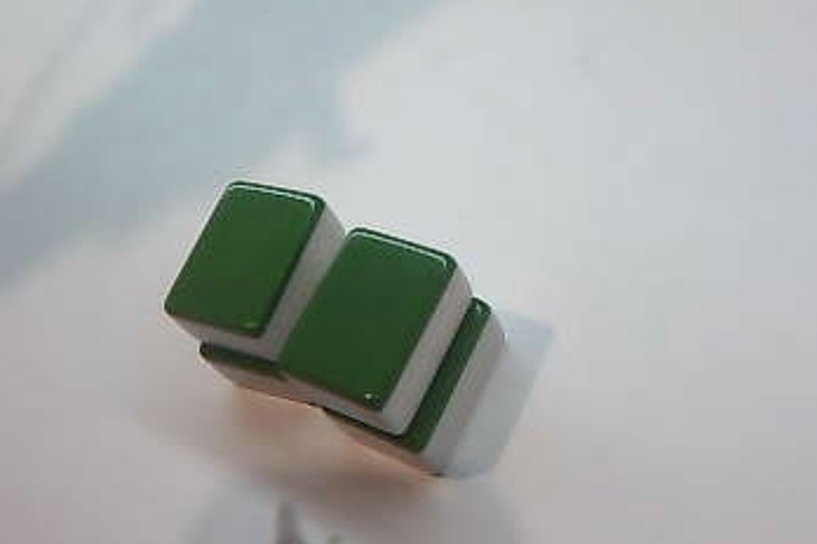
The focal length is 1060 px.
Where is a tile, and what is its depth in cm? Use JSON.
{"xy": [372, 334], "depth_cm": 26.1}
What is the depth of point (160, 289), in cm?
35.1
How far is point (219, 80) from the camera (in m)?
0.400
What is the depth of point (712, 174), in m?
0.305
